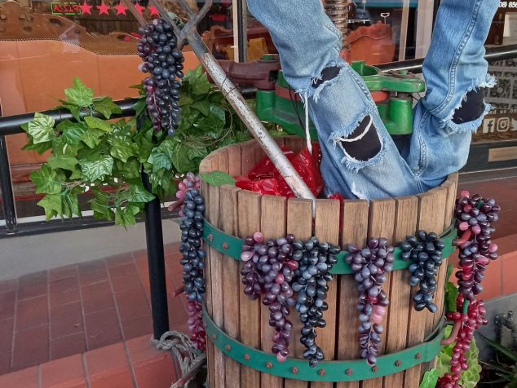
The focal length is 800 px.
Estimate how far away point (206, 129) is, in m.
2.145
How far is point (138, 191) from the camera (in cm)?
214.8
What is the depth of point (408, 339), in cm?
169.6
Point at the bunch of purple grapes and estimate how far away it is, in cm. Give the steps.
Position in the image: (371, 292)
Edges: (371, 365), (373, 240)
Size in pixels = √((373 − 371)² + (365 − 240)²) = 125 px
True size ≈ 24.5 cm
Depth = focal length × true size / size in pixels = 800 × 24.5 / 125 = 156.8 cm
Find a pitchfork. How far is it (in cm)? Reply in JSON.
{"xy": [199, 45], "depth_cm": 176.7}
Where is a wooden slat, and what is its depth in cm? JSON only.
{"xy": [293, 386], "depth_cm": 167.2}
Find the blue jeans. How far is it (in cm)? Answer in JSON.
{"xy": [347, 93], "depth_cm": 160.1}
